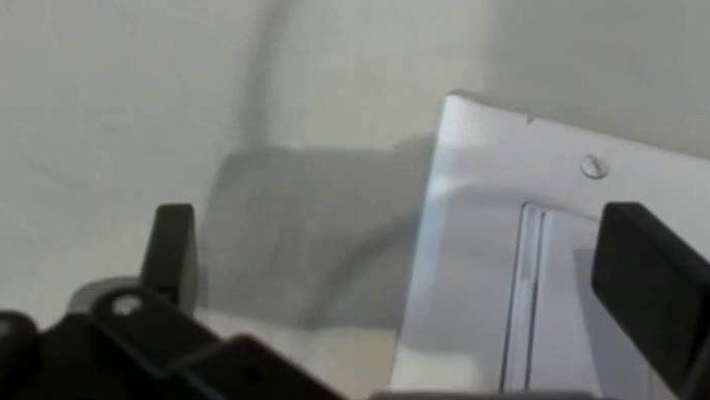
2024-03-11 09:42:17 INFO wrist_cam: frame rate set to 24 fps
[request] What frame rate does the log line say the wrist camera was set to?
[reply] The wrist camera's frame rate was set to 24 fps.
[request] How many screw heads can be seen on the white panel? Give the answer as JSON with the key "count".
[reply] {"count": 1}
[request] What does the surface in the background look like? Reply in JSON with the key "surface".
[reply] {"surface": "plain, pale grey or off-white, with shadows on it"}
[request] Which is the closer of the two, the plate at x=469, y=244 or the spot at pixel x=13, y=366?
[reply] spot at pixel x=13, y=366
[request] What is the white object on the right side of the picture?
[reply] It looks like a white light switch with a cover plate.
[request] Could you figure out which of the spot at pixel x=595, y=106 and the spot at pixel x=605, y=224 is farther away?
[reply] spot at pixel x=595, y=106
